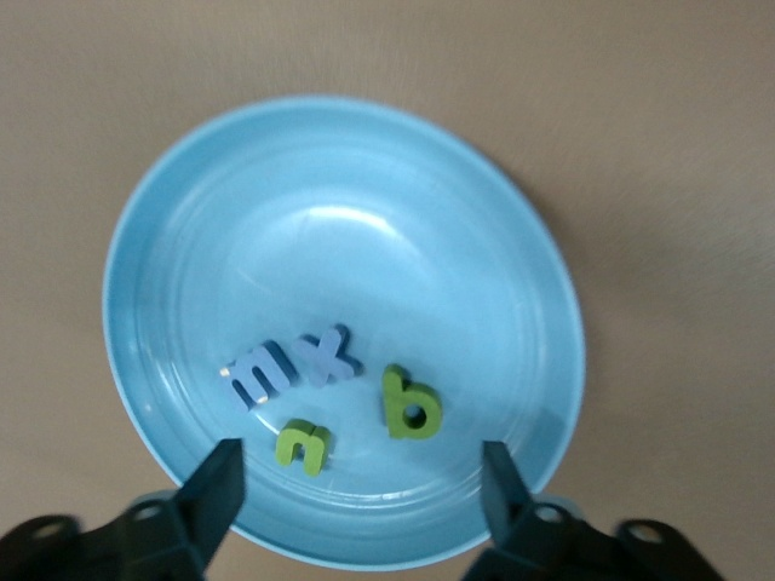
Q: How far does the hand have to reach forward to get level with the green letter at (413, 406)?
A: About 0.041 metres, forward only.
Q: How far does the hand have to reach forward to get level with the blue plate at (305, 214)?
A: About 0.036 metres, forward only.
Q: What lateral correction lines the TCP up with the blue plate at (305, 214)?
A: About 0.025 metres to the left.
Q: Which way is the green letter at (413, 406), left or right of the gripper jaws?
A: Looks like right.
